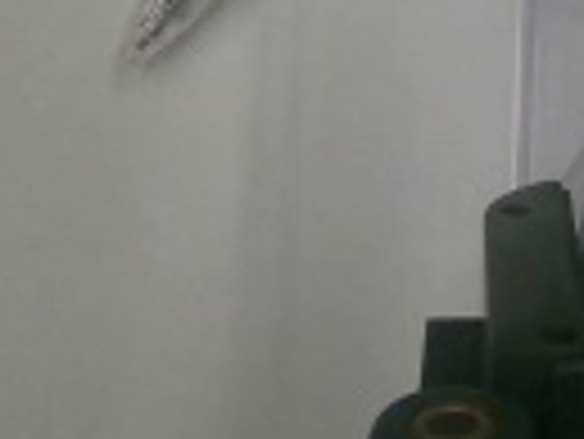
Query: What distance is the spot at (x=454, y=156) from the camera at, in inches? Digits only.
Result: 7
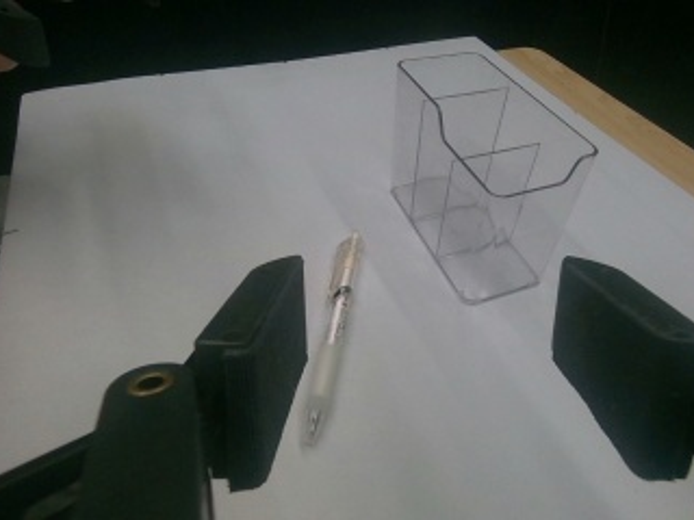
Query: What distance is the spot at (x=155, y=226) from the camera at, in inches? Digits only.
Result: 13
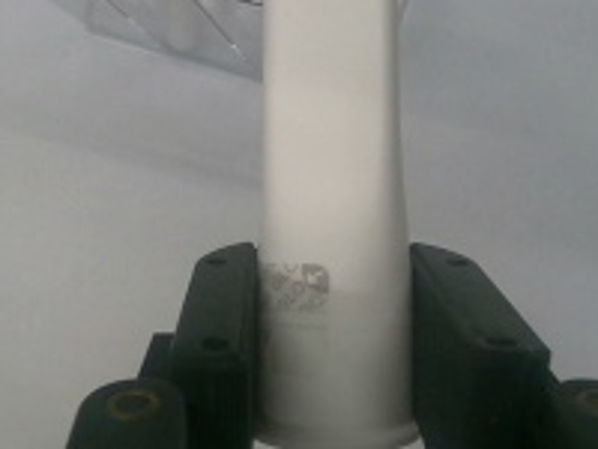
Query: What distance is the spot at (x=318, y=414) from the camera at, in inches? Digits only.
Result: 4
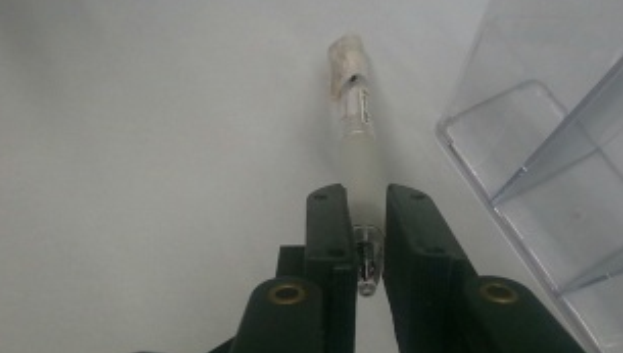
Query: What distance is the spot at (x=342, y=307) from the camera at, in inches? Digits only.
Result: 3
